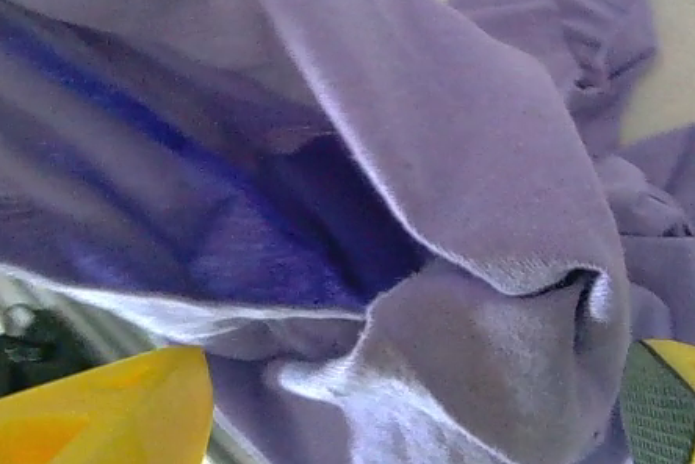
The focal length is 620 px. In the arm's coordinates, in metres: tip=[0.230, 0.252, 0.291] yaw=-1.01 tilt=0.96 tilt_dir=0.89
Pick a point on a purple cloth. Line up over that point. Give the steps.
Purple cloth: at (550, 246)
Going straight down, the gripper lands at: (415, 375)
Offset right in the picture: about 0.023 m
Offset up in the picture: about 0.016 m
Picture right, in the arm's axes = (cos(yaw), sin(yaw)) = (cos(-1.01), sin(-1.01)) = (0.532, -0.847)
Picture up, in the arm's axes = (-sin(yaw), cos(yaw)) = (0.847, 0.532)
Move = offset right * picture right + offset up * picture up = 0.023 * (0.532, -0.847) + 0.016 * (0.847, 0.532) = (0.026, -0.011) m
New position = tip + move = (0.230, 0.252) + (0.026, -0.011) = (0.256, 0.241) m
Distance to move = sqrt(0.026^2 + (-0.011)^2) = 0.028 m
Lined up already (within 0.02 m)? 0.028 >= 0.02, so no
